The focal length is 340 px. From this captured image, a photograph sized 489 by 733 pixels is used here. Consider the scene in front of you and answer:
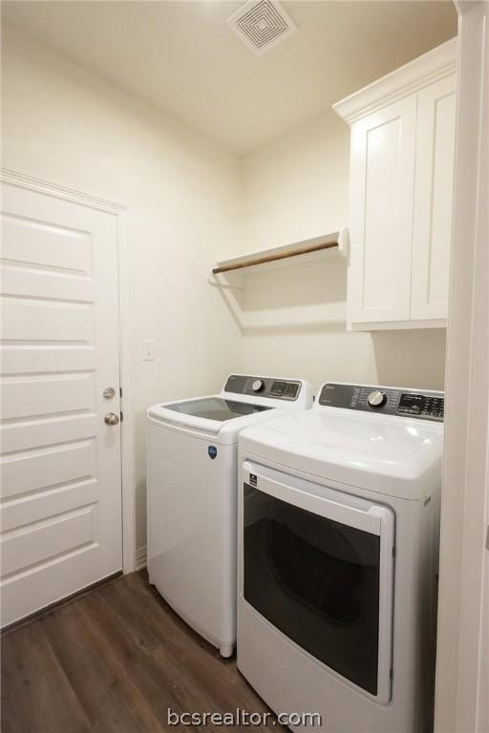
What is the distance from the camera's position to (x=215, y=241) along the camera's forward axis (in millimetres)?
2389

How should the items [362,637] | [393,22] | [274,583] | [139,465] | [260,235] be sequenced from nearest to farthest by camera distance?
[362,637], [274,583], [393,22], [139,465], [260,235]

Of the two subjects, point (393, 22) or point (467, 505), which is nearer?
point (467, 505)

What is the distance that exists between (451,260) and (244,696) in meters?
1.61

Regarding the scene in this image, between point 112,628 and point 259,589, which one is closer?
point 259,589

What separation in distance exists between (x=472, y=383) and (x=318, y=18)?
66.6 inches

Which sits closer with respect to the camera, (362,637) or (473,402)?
(473,402)

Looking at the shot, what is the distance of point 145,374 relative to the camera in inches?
79.3

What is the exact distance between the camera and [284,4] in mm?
1372

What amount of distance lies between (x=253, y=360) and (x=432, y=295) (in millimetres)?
1370

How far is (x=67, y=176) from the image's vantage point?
1.67 meters

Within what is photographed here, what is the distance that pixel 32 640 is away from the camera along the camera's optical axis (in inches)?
58.9

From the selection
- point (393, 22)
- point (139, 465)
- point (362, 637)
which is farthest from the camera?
point (139, 465)

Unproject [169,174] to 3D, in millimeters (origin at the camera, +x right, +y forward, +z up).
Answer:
(-461, 2096, 1185)

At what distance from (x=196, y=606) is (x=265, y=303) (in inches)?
71.9

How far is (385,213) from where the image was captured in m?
1.48

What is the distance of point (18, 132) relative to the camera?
1514 mm

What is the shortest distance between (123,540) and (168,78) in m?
2.53

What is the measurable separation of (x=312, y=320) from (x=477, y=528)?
164 cm

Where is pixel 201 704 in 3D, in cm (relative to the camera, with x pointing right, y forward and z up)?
(-15, 124, -123)

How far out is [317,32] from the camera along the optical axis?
4.92 feet

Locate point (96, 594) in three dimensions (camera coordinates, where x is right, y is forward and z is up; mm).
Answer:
(-775, 1787, -1196)

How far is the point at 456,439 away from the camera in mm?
681
